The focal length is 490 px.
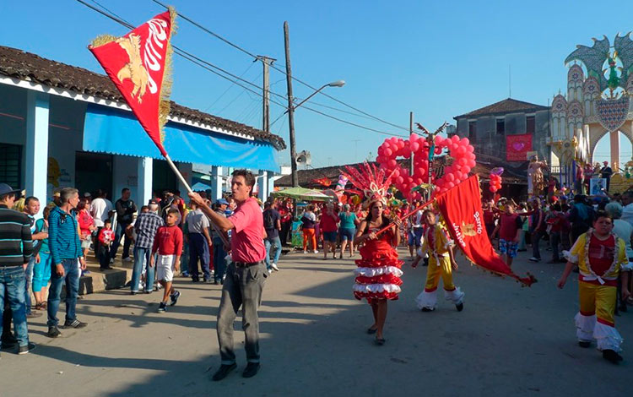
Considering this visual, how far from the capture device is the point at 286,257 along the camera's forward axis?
1550cm

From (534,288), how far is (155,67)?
8.15 metres

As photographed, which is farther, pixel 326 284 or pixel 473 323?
pixel 326 284

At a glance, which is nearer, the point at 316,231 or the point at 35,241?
the point at 35,241

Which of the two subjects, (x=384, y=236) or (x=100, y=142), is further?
(x=100, y=142)

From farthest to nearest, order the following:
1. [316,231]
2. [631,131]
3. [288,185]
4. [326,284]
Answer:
[288,185] > [631,131] > [316,231] > [326,284]

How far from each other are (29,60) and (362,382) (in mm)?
9388

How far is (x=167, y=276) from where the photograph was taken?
24.6 feet

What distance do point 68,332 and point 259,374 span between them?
3075mm

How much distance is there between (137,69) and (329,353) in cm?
353

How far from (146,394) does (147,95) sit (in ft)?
8.73

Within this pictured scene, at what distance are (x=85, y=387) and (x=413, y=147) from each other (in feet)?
25.7

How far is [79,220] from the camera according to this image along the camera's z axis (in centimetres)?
873

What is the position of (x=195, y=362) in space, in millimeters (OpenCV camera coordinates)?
(-1281, 1736, 5137)

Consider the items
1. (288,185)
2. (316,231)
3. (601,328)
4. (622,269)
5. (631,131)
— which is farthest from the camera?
(288,185)

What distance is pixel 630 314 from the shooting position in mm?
7492

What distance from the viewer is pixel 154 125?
14.4ft

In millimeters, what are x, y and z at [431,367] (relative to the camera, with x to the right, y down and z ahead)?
(1176, 1728, 4961)

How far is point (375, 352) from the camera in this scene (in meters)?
5.45

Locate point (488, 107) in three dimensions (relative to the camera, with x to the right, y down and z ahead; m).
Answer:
(16.69, -8.82, 47.22)

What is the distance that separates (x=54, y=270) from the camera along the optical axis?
6.04 m

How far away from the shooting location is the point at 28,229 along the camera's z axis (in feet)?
18.0

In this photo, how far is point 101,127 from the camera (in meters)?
10.2
